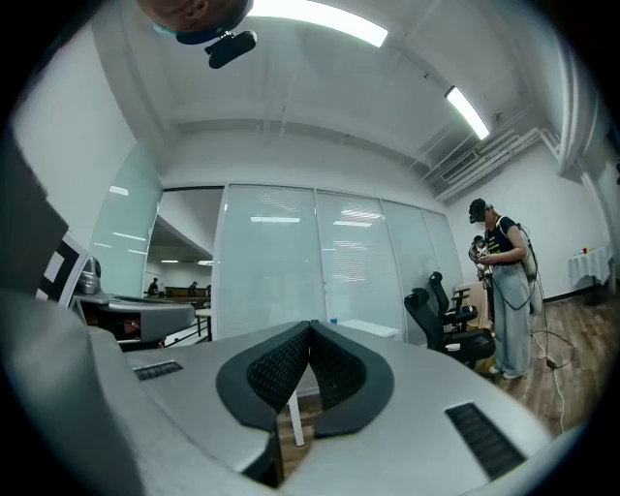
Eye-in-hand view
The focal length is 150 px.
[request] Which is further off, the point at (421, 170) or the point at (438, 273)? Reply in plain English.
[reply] That would be the point at (421, 170).
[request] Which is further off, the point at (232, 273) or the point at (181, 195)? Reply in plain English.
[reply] That would be the point at (181, 195).
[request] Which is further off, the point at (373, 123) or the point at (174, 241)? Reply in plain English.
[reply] That would be the point at (174, 241).
